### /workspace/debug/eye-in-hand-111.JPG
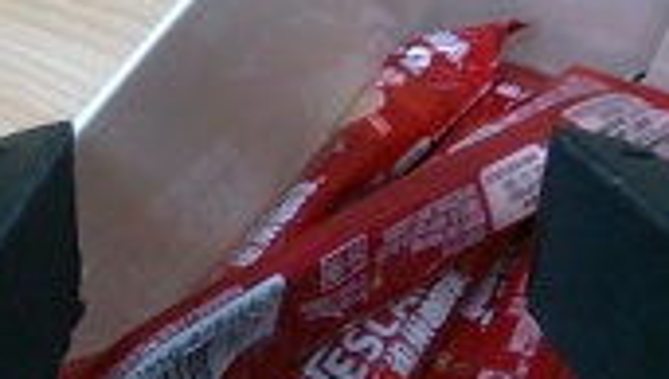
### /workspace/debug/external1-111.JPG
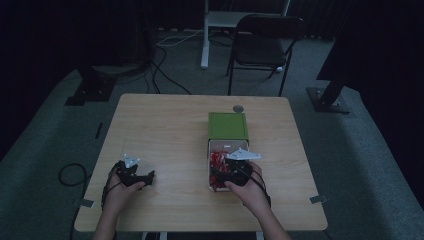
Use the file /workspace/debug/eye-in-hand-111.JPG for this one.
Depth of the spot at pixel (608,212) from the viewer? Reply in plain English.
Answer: Maybe 88 mm.
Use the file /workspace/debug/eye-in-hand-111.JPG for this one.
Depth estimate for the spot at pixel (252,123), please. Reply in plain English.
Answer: I'd say 143 mm.
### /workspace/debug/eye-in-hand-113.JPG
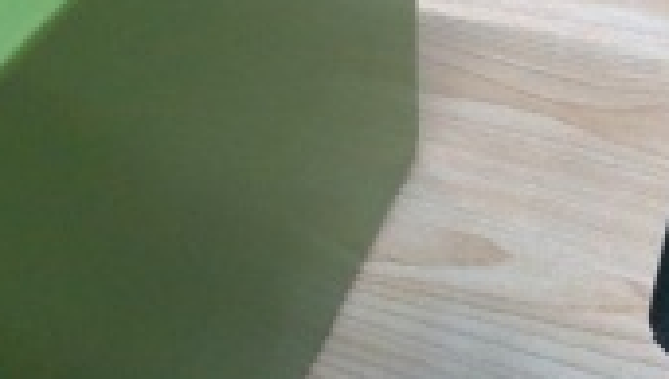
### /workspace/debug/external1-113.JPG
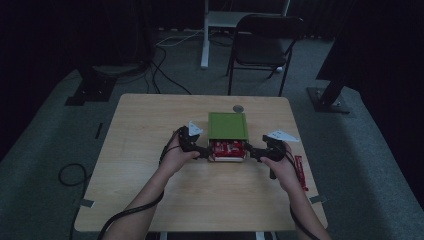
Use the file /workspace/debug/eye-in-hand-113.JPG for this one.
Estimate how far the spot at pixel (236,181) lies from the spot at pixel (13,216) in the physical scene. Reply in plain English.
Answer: Looks like 53 mm.
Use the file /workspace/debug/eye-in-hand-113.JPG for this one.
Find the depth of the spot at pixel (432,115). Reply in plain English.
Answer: Depth: 252 mm.
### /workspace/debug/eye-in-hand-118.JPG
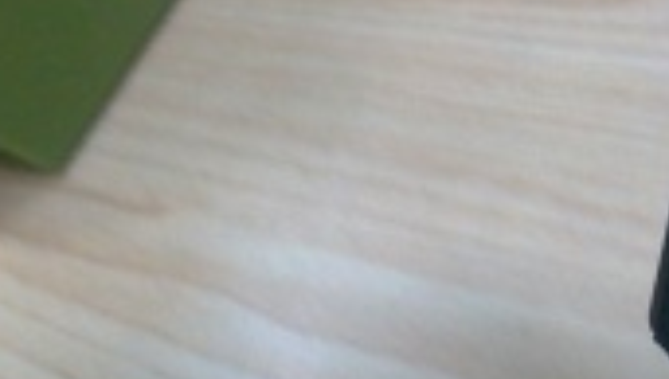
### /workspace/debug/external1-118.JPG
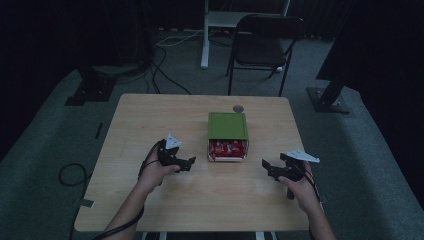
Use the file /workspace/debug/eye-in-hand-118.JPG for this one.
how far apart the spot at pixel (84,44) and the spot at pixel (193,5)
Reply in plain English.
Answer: ~48 mm
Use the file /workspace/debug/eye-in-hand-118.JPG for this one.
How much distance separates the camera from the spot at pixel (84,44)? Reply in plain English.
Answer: Looks like 192 mm.
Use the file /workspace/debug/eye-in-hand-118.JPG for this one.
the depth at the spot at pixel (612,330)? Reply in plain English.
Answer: Estimated at 165 mm.
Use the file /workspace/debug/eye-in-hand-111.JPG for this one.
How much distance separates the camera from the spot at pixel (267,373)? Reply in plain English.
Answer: Depth: 133 mm.
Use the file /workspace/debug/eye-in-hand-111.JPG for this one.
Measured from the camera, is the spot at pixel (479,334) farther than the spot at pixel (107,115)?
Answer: yes
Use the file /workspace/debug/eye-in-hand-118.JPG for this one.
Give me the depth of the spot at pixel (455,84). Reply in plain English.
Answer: Roughly 206 mm.
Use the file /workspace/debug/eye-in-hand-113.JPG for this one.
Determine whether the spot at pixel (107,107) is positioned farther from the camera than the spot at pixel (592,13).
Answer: no
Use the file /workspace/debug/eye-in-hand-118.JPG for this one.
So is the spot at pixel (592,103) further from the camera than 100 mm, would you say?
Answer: yes
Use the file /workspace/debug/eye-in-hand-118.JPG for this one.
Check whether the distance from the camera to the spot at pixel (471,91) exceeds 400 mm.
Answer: no
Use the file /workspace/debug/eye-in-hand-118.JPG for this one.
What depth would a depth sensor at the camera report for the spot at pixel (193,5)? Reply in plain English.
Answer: Roughly 232 mm from the viewpoint.
